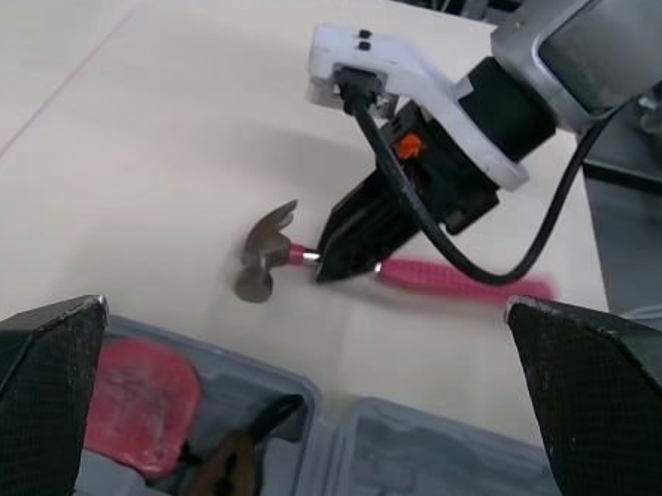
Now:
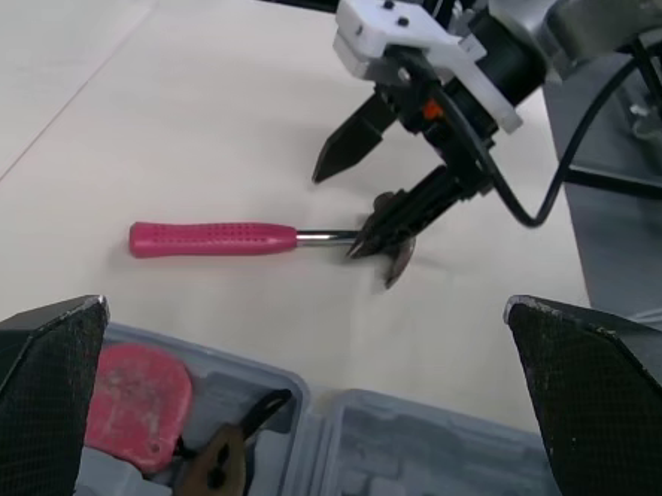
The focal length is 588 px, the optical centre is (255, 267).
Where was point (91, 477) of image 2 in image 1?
[91, 482]
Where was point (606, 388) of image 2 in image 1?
on the gripper
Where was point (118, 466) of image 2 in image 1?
[120, 472]
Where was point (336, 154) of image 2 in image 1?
moved
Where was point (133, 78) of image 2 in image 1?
[142, 50]
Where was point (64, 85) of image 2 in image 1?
[69, 55]
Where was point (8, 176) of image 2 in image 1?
[8, 151]
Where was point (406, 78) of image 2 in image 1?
moved
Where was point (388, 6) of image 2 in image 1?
moved
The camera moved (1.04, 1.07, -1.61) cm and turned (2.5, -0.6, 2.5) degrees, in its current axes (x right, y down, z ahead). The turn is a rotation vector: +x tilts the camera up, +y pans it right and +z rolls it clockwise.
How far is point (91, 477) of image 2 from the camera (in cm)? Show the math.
Same point in image 1: (91, 482)
Lens distortion: small
With the camera's turn undone = (91, 482) rotated by (-2.5, 0.6, -2.5) degrees = (105, 518)
Shift in y = 518 − 477 = 41 px
Pixels from centre = 518 − 267 = 251 px
Depth = (focal length × move down − pixels from centre × move ahead) / shift = (588 × 1.07 − 251 × (-1.61)) / 41 = (629.16 − (-404.11)) / 41 = 1033.27 / 41 = 25.2 cm
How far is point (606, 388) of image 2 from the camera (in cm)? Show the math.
Same point in image 1: it moves with the camera, so can't triangulate
Depth ≈ 7.4 cm
